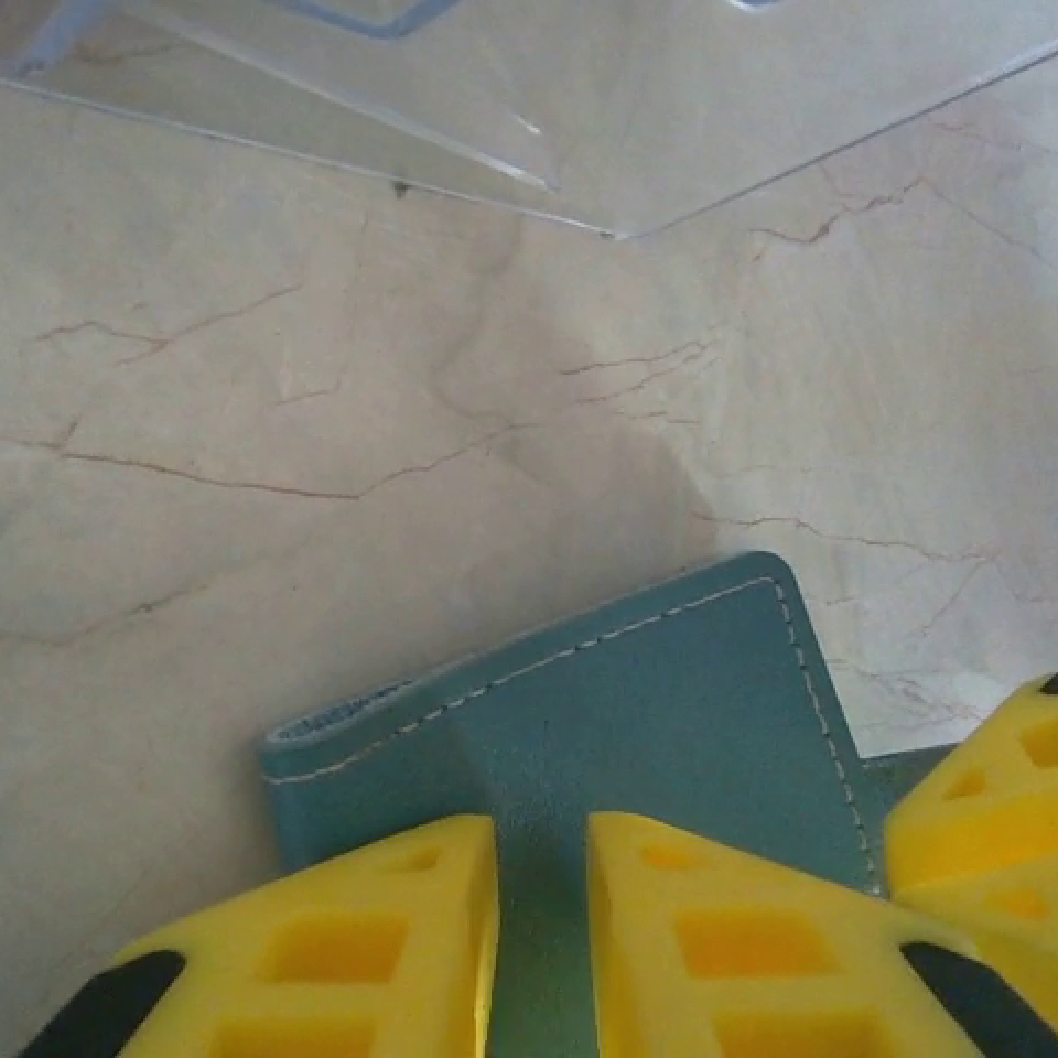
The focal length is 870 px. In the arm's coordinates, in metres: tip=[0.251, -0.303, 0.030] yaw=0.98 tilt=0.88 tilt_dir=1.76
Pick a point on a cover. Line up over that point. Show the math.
Cover: at (655, 684)
Where the gripper would land: (518, 853)
Offset right in the picture: about 0.022 m
Offset up in the picture: about 0.017 m
Picture right, in the arm's axes = (cos(yaw), sin(yaw)) = (cos(0.98), sin(0.98)) = (0.557, 0.830)
Picture up, in the arm's axes = (-sin(yaw), cos(yaw)) = (-0.830, 0.557)
Move = offset right * picture right + offset up * picture up = 0.022 * (0.557, 0.830) + 0.017 * (-0.830, 0.557) = (-0.002, 0.028) m
Target = tip + move = (0.251, -0.303) + (-0.002, 0.028) = (0.249, -0.275) m
Distance to move = sqrt((-0.002)^2 + 0.028^2) = 0.028 m
Lined up before the move (within 0.02 m)? 0.028 >= 0.02, so no
